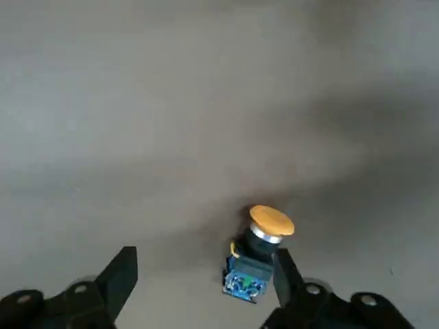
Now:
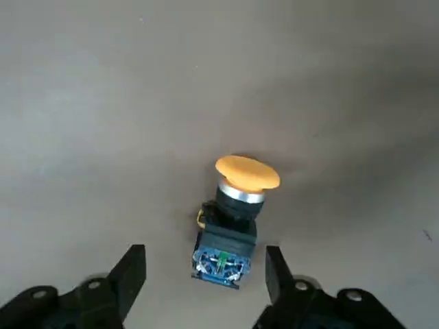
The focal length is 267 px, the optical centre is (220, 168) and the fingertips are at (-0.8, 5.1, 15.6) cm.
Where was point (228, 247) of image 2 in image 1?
[252, 272]
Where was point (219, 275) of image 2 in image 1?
[242, 293]
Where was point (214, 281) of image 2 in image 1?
[238, 296]
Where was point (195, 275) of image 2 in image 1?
[224, 291]
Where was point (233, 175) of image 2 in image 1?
[261, 221]
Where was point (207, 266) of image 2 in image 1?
[235, 285]
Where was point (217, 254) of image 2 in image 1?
[243, 277]
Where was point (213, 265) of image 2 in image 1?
[239, 285]
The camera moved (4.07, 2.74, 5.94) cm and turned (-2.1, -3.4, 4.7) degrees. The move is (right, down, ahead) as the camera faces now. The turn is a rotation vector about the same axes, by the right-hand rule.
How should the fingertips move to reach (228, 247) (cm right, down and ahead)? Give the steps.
Match in image 1: (252, 272)
Lens distortion: small
Corrected for the turn = (252, 272) rotated by (2.1, 3.4, -4.7) degrees = (276, 258)
Disparity in x = 276 − 228 = 48 px
Pixels from centre = 276 − 220 = 56 px
Depth = (focal length × move right − pixels from centre × move ahead) ÷ disparity = (267 × 4.07 − 56 × 5.94) ÷ 48 = (1086.69 − 332.64) ÷ 48 = 754.05 ÷ 48 = 15.7 cm
Right of the camera = (x − centre x) × depth ÷ focal length = (228 − 220) × 15.7 ÷ 267 = 0.5 cm
Down from the camera = (y − centre y) × depth ÷ focal length = (247 − 168) × 15.7 ÷ 267 = 4.6 cm
Offset = (right, down, depth) − fingertips = (0.5, 4.6, 15.7) − (-0.8, 5.1, 15.6) = (1.3, -0.5, 0.1) cm
Is that point where the fingertips would close? yes
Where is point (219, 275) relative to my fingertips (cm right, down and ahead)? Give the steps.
Match in image 1: (242, 293)
Lens distortion: small
Corrected for the turn = (242, 293) rotated by (2.1, 3.4, -4.7) degrees = (267, 279)
Disparity in x = 267 − 219 = 48 px
Pixels from centre = 267 − 220 = 47 px
Depth = (focal length × move right − pixels from centre × move ahead) ÷ disparity = (267 × 4.07 − 47 × 5.94) ÷ 48 = (1086.69 − 279.18) ÷ 48 = 807.51 ÷ 48 = 16.8 cm
Right of the camera = (x − centre x) × depth ÷ focal length = (219 − 220) × 16.8 ÷ 267 = -0.1 cm
Down from the camera = (y − centre y) × depth ÷ focal length = (275 − 168) × 16.8 ÷ 267 = 6.7 cm
Offset = (right, down, depth) − fingertips = (-0.1, 6.7, 16.8) − (-0.8, 5.1, 15.6) = (0.7, 1.6, 1.2) cm
Is that point where the fingertips would close? no
